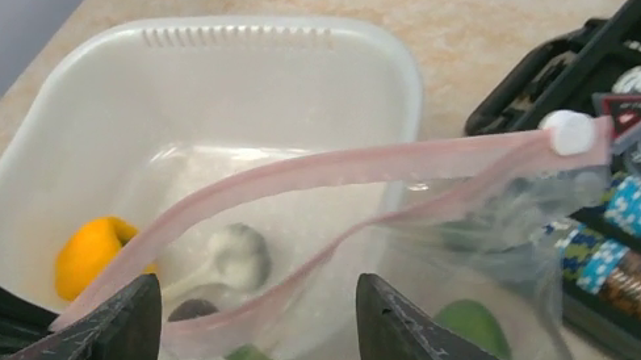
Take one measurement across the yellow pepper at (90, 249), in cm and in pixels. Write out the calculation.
Physical span ≈ 8.6 cm
Endpoints: (55, 287), (120, 218)
Span in the image = √((120 - 55)² + (287 - 218)²) = 95 px
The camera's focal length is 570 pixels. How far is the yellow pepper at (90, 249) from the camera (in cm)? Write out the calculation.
Distance from the camera = focal length · physical span / span in the image = 570 · 8.6 / 95 = 51.6 cm
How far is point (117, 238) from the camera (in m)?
0.510
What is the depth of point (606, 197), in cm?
39.2
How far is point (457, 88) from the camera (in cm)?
56.2
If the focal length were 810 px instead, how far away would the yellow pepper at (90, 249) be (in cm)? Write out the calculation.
Distance from the camera = focal length · physical span / span in the image = 810 · 8.6 / 95 = 73.3 cm
